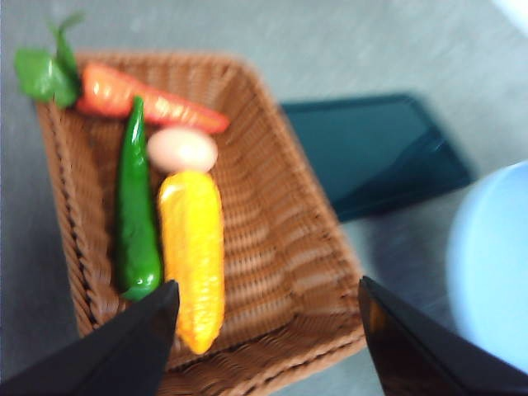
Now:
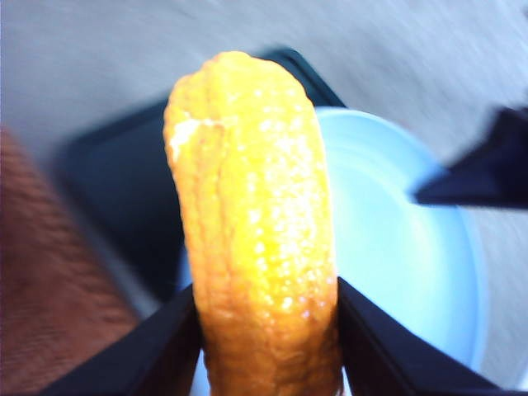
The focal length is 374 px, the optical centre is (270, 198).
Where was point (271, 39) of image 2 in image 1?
[408, 92]
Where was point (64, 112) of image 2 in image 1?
[271, 93]
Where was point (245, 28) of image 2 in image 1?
[391, 81]
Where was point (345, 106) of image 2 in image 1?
[457, 150]
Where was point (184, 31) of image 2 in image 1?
[350, 71]
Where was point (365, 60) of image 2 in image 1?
[475, 127]
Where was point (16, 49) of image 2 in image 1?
[249, 49]
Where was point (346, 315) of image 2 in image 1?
on the gripper
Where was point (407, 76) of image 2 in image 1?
[508, 148]
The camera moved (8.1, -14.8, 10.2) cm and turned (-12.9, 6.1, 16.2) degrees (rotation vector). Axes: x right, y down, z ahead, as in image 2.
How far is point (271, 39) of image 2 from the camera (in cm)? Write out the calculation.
Same point in image 1: (408, 92)
Lens distortion: small
Without the rotation = (408, 92) rotated by (12.9, -6.1, -16.2) degrees = (327, -34)
Parallax in y = -34 - 39 = -73 px
Pixels from centre = -34 - 198 = -232 px
Depth = (focal length * move down - pixels from centre * move ahead) / parallax = (374 * (-14.8) - (-232) * 10.2) / (-73) = (-5535.2 - (-2366.4)) / (-73) = -3168.8 / (-73) = 43.4 cm
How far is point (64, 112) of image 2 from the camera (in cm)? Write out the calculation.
Same point in image 1: (271, 93)
Lens distortion: small
Without the rotation = (271, 93) rotated by (12.9, -6.1, -16.2) degrees = (184, 4)
Parallax in x = 184 - 64 = 120 px
Pixels from centre = 184 - 270 = -86 px
Depth = (focal length * move right - pixels from centre * move ahead) / parallax = (374 * 8.1 - (-86) * 10.2) / 120 = (3029.4 - (-877.2)) / 120 = 3906.6 / 120 = 32.6 cm
